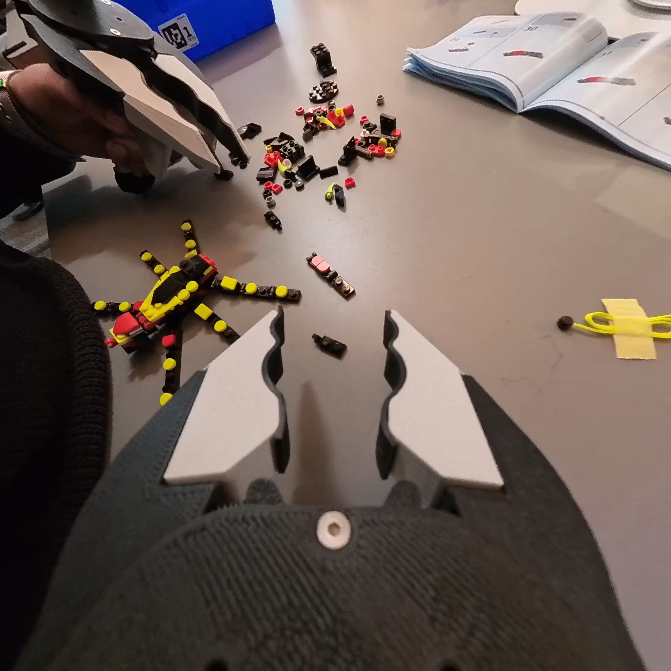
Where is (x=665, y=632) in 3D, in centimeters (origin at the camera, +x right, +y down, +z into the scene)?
(12.0, 10.8, 10.2)

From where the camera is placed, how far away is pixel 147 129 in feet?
0.623

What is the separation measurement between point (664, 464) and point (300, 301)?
0.653 feet

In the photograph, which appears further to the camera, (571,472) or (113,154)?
(113,154)

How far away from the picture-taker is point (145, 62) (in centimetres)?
21.3

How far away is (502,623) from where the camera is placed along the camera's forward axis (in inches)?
1.58

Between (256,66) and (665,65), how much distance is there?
1.308 ft

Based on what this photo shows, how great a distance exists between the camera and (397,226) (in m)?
0.206

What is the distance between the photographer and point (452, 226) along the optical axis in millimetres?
196

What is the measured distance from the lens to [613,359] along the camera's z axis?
0.467ft

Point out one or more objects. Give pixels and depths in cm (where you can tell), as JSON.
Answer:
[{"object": "blue bin", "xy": [217, 21], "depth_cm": 37.5}, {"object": "red tile", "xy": [319, 264], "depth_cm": 19.8}, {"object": "open instruction booklet", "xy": [544, 72], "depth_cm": 22.5}, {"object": "taped yellow string", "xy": [628, 326]}]

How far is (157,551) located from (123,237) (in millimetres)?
308

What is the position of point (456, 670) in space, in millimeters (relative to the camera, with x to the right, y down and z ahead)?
(16, 44, 37)

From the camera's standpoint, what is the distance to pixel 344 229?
21.6 centimetres

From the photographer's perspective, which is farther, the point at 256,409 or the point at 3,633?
the point at 3,633

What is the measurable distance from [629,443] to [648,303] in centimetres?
7.7

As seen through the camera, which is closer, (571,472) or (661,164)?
(571,472)

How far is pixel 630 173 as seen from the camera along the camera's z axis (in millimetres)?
184
